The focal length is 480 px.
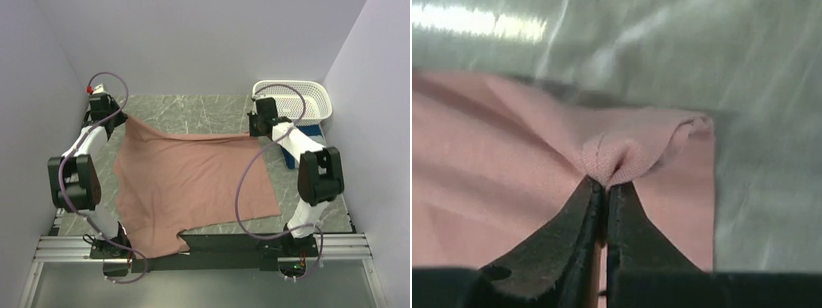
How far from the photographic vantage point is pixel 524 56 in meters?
0.231

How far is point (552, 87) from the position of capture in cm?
23.3

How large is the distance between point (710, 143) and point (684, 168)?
1.8cm

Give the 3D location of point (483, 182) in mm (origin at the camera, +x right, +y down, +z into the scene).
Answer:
(-62, 13, 225)

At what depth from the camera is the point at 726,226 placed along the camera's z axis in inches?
9.58

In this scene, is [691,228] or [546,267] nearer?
[546,267]

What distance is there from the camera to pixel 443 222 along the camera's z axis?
235 mm

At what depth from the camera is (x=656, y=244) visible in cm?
9.1

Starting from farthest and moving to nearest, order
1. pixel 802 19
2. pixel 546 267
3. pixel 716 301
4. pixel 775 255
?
pixel 775 255 > pixel 802 19 > pixel 546 267 > pixel 716 301

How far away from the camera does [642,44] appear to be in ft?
0.747

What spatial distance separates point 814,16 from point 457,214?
194 millimetres

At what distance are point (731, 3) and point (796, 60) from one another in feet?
0.138

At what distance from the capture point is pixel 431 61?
23.3 centimetres

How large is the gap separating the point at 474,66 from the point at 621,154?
4.75 inches

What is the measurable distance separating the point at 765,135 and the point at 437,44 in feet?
0.548

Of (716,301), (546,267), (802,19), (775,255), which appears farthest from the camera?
(775,255)

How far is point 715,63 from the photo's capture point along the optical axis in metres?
0.228

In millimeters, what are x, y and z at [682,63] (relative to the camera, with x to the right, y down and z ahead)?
(32, -44, 229)

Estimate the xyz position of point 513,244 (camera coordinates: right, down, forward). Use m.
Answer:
(-0.050, 0.043, 0.235)

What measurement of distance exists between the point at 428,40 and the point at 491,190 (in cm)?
8.0

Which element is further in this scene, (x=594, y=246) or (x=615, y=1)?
(x=615, y=1)

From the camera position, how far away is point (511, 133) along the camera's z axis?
0.222 metres

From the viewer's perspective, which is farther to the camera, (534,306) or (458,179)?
(458,179)
